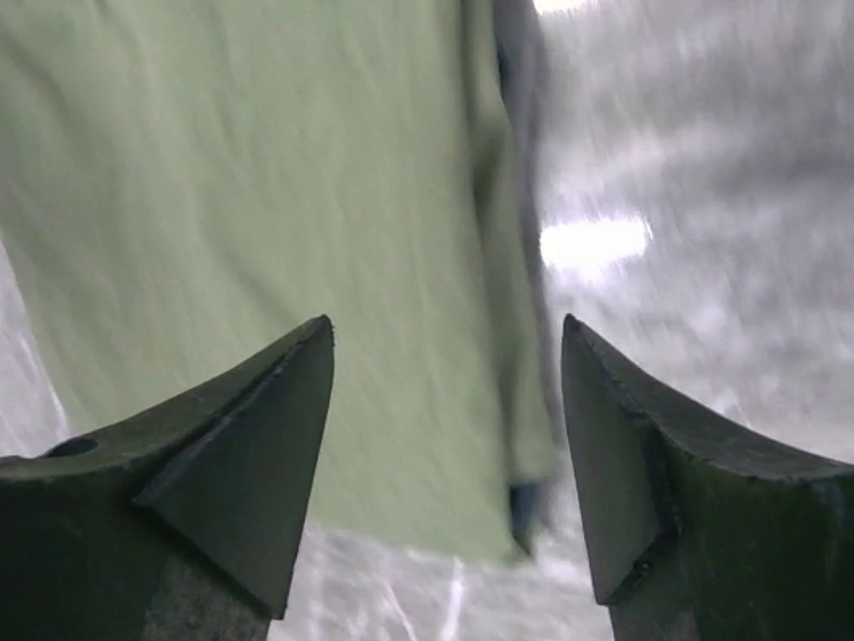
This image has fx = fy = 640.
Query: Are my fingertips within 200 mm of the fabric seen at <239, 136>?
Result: yes
